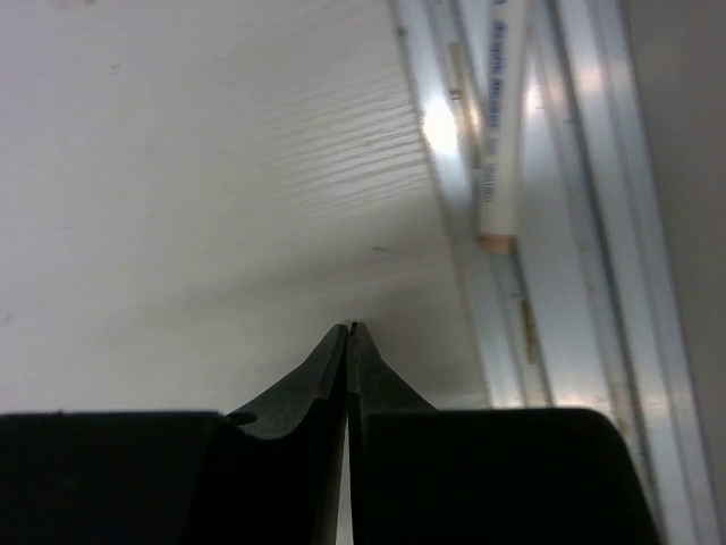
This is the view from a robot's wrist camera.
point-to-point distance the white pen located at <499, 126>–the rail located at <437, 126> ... 2.1 centimeters
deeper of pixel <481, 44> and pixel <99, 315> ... pixel <99, 315>
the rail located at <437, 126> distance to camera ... 15.3 centimeters
